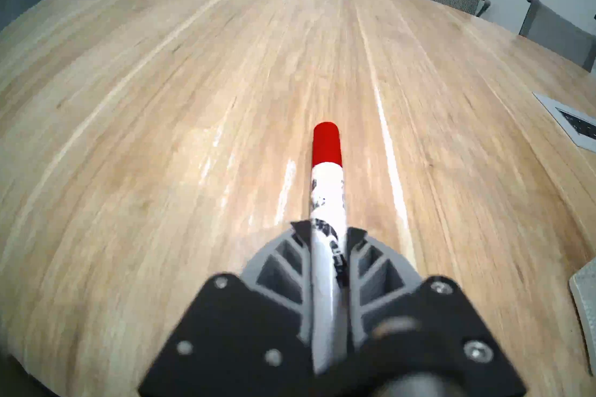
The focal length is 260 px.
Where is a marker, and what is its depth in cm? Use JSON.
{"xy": [327, 210], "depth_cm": 11.7}
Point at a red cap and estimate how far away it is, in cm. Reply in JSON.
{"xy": [325, 139], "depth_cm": 15.7}
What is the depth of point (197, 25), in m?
0.254
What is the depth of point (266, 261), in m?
0.088
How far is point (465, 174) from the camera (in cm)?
18.5
